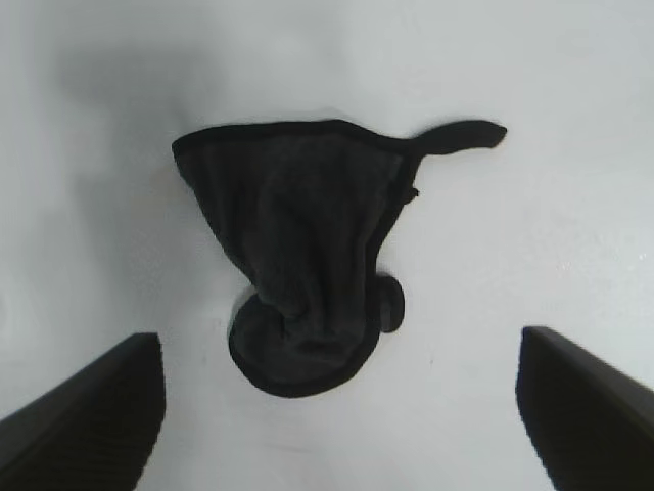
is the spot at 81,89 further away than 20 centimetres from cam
Yes
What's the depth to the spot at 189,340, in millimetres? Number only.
285
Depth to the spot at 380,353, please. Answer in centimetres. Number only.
26.5
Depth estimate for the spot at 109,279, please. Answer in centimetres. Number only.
29.1
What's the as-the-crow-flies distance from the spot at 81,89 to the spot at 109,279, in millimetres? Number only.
105
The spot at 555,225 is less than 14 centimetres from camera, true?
No
